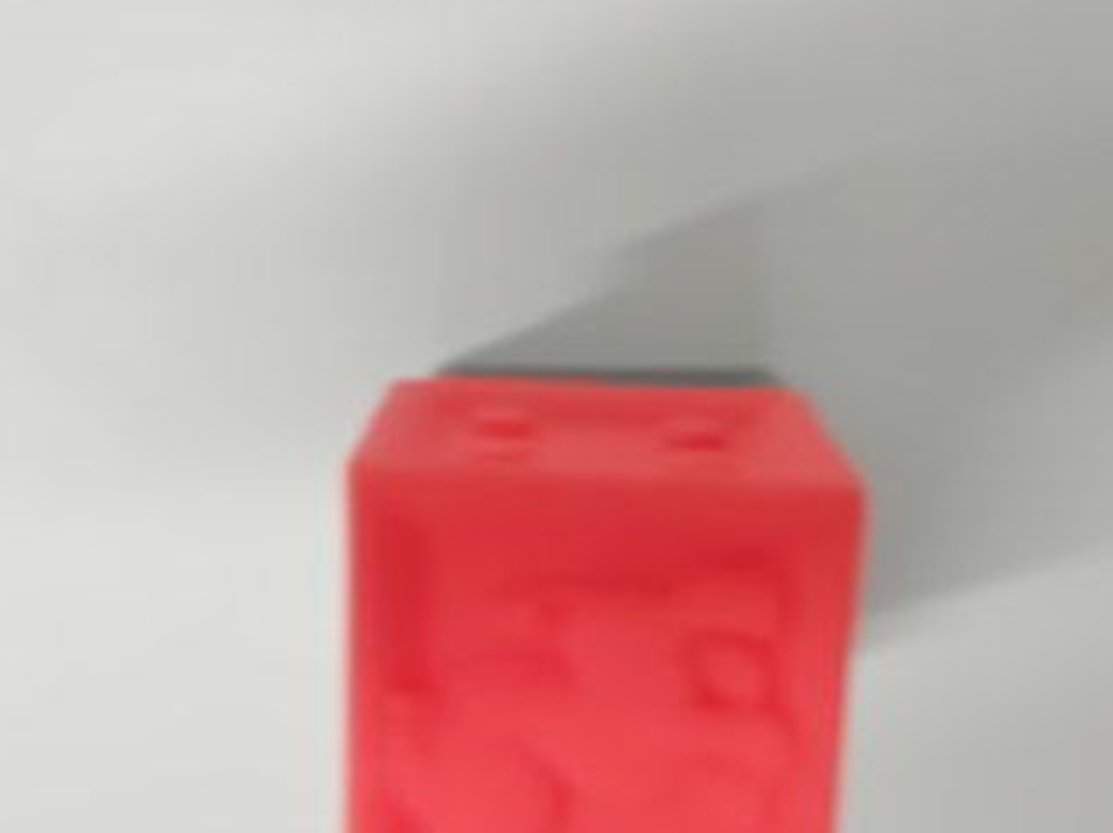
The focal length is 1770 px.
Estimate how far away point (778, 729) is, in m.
0.194
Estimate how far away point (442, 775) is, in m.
0.195
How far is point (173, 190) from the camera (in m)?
0.279
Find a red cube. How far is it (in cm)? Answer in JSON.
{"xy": [603, 572], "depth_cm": 18.9}
